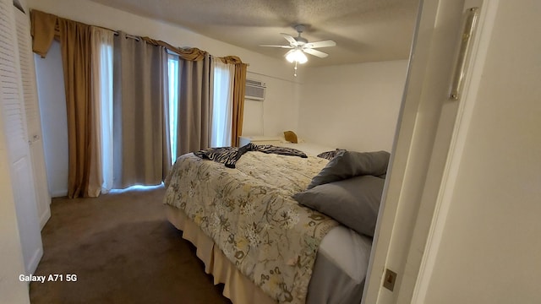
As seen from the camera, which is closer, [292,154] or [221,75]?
[292,154]

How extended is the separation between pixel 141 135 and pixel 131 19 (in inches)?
59.6

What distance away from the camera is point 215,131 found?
394cm

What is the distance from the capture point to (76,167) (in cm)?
272

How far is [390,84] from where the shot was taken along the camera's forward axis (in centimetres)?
394

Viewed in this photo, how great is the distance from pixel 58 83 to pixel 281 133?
3761 millimetres

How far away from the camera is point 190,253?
192cm

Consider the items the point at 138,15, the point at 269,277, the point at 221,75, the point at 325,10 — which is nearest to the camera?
the point at 269,277

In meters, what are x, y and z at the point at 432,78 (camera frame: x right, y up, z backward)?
(0.31, 0.14, -0.42)

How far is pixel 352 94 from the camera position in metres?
4.41

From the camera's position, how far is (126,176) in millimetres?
3047

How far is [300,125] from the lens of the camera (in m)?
5.36

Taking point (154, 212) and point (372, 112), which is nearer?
point (154, 212)

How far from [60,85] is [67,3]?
0.93 meters

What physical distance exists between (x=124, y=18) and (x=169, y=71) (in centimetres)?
78

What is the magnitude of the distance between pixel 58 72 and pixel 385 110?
481cm

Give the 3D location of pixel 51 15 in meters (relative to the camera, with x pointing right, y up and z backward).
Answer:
(-2.36, 1.47, -2.37)

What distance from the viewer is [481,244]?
454mm

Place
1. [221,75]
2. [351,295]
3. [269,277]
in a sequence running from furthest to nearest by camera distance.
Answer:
[221,75] → [269,277] → [351,295]

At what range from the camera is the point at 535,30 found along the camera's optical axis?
38 centimetres

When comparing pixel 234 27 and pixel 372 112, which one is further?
pixel 372 112

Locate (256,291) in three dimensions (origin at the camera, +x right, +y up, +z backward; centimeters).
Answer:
(-8, -81, -128)

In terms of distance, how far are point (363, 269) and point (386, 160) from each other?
75 cm
